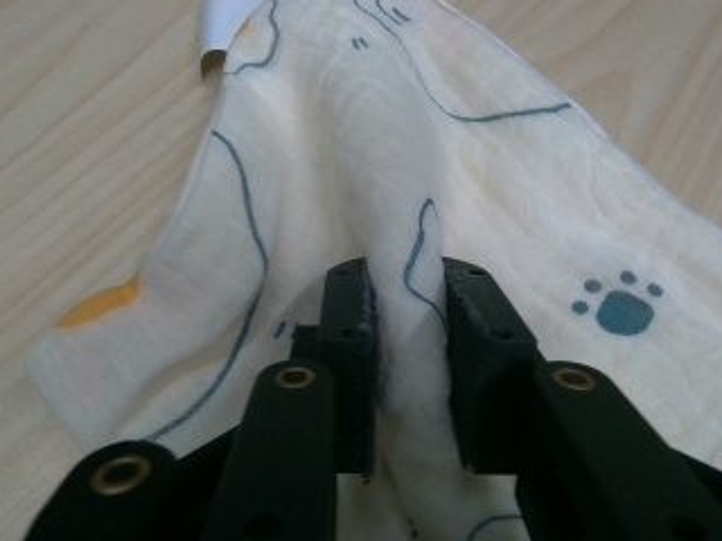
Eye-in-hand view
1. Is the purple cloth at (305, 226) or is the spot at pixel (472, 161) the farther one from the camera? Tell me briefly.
The camera can't see the purple cloth from here.
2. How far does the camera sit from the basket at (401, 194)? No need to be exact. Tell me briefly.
I can't find the basket in this picture.
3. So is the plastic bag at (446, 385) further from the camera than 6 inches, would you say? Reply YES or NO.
This photo doesn't show any plastic bag.
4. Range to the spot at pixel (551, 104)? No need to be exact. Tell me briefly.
Relative to the camera, the spot at pixel (551, 104) sits at a depth of 5 inches.
